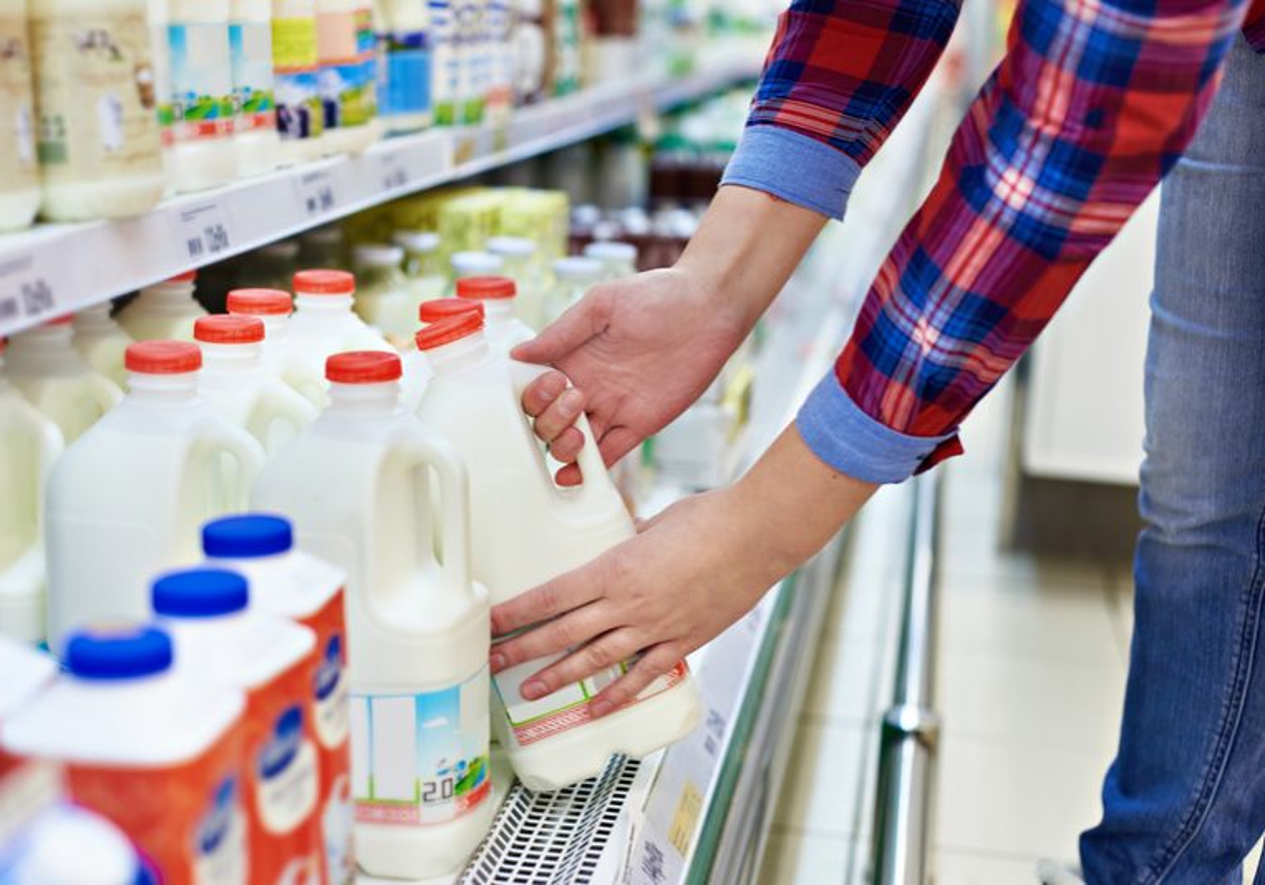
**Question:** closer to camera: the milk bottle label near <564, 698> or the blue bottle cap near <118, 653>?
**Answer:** The blue bottle cap.

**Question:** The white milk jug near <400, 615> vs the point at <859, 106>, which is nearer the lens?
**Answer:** The white milk jug near <400, 615>.

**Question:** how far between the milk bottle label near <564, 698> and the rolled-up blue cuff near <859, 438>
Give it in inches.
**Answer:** 8.9in.

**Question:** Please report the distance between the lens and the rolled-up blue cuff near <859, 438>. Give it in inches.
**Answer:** 45.2in.

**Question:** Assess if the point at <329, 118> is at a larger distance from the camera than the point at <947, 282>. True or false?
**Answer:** True.

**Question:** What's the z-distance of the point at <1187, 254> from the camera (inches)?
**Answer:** 57.7in.

